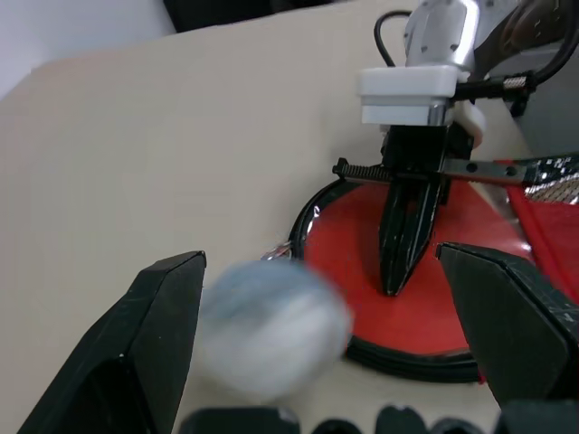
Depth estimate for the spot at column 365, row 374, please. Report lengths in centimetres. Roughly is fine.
20 centimetres
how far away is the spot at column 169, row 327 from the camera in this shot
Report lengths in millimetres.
74 millimetres
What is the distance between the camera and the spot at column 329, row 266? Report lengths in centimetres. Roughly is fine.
24 centimetres
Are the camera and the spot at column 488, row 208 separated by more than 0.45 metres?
No
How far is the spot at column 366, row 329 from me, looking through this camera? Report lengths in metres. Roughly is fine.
0.21 metres
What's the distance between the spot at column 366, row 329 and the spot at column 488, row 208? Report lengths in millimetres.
126 millimetres
